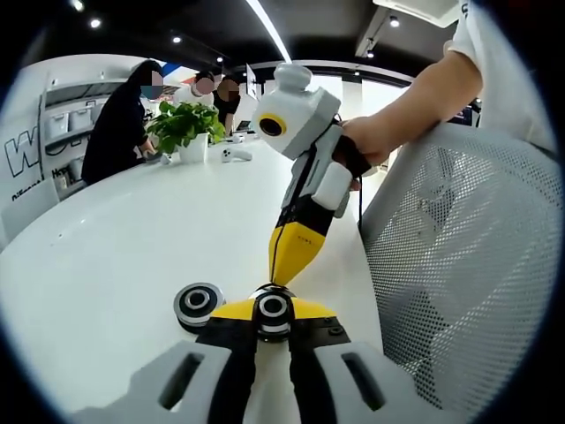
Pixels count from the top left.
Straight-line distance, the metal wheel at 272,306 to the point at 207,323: 5.5 centimetres.
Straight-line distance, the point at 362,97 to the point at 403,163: 591.4 centimetres.
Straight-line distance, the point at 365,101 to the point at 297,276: 606.2 centimetres.
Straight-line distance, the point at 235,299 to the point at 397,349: 15.1 centimetres.
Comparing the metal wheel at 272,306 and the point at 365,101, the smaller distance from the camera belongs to the metal wheel at 272,306.
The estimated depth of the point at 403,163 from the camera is 21.3 centimetres.
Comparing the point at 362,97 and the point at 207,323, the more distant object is the point at 362,97.
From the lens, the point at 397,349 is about 10.3 centimetres away.
